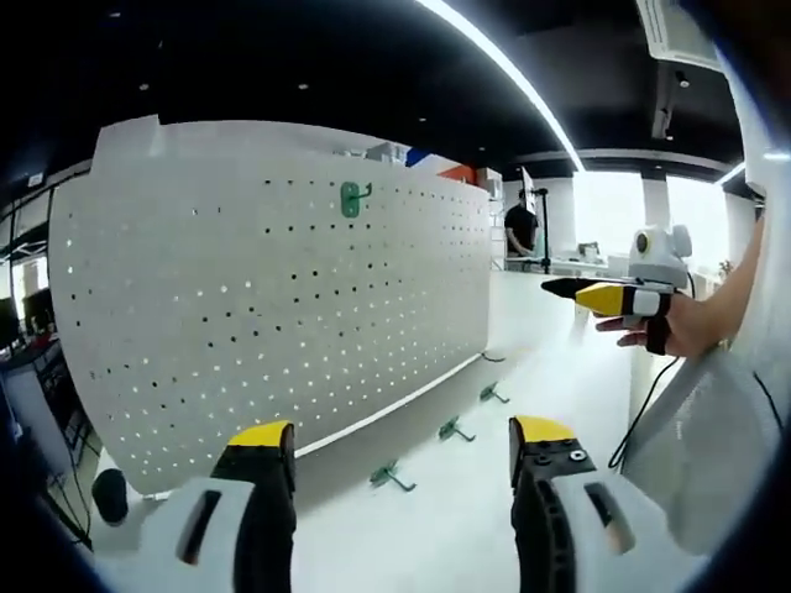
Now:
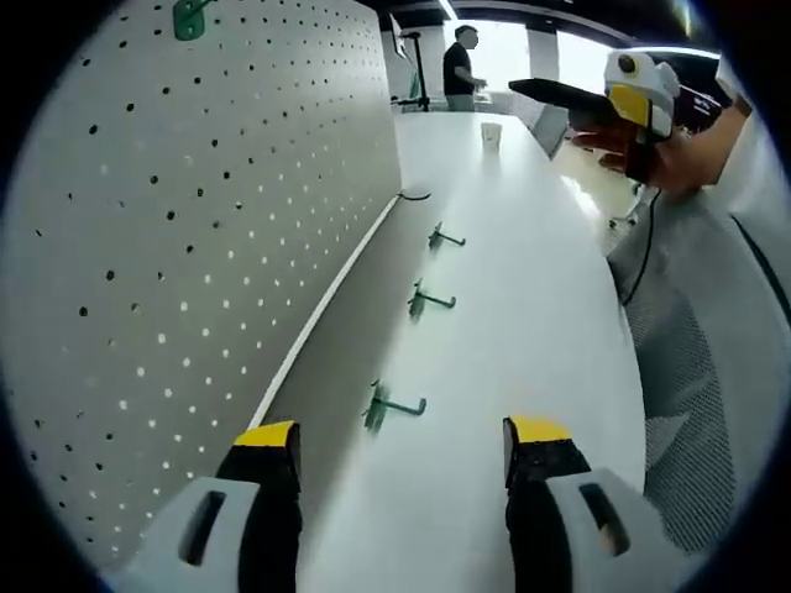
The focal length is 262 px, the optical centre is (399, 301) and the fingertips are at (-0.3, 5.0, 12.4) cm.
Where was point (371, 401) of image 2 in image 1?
[383, 469]
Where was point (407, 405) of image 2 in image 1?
[403, 483]
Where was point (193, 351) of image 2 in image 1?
[277, 393]
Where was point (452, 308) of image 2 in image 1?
[471, 442]
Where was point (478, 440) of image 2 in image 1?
[446, 521]
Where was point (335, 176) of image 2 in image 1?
[429, 315]
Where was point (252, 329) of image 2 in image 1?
[318, 405]
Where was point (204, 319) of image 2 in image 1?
[293, 381]
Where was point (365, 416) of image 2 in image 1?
[373, 476]
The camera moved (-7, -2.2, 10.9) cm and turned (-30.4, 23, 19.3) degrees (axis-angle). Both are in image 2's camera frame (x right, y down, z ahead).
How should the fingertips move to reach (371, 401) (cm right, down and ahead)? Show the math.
In image 1: (383, 469)
Lens distortion: too large to triangulate
Estimated depth ≈ 19.1 cm
Right of the camera ≈ -2.2 cm
Down from the camera ≈ 7.7 cm
Offset = (right, down, depth) - fingertips = (-2.2, 7.7, 19.1) - (-0.3, 5.0, 12.4) = (-1.9, 2.7, 6.7) cm
Between the fingers? no
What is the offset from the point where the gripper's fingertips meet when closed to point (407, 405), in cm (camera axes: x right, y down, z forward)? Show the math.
In image 1: (403, 483)
Lens distortion: too large to triangulate
Estimated depth ≈ 20.1 cm
Right of the camera ≈ 0.6 cm
Down from the camera ≈ 8.4 cm
Offset = (right, down, depth) - fingertips = (0.6, 8.4, 20.1) - (-0.3, 5.0, 12.4) = (0.9, 3.4, 7.7) cm
Between the fingers? no
